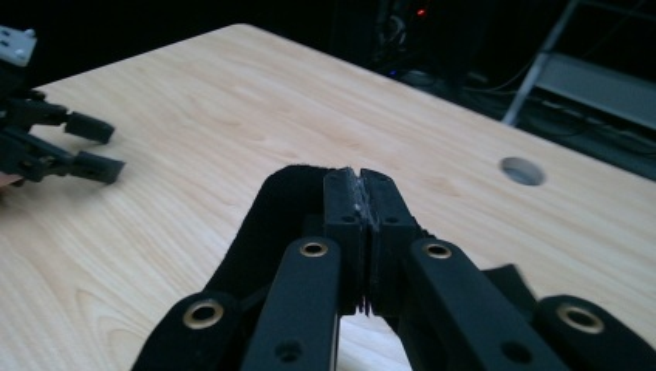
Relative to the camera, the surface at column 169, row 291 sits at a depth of 10 inches.
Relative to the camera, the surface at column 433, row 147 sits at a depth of 16 inches.
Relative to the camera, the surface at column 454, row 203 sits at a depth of 13 inches.
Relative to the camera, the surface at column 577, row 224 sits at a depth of 13 inches.
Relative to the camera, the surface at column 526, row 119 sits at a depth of 66 inches.
